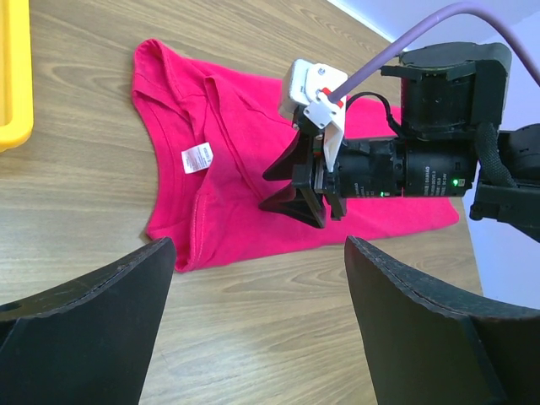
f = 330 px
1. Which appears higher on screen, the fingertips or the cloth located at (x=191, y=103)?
the cloth located at (x=191, y=103)
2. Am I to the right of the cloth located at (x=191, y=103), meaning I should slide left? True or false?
true
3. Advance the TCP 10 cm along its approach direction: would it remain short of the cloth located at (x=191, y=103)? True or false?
true
